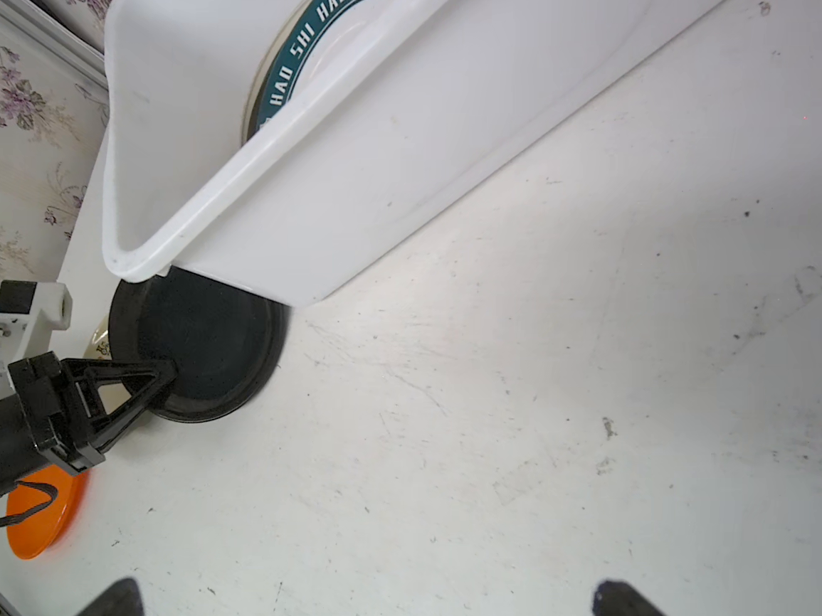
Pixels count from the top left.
If you faced the camera, which of your ears, right or left, would be nearer to the black plate at (186, 319)?
1. right
2. left
1
If this photo were mirrored side-to-side, on which side of centre would the black plate at (186, 319) be: right or left?
1. right
2. left
1
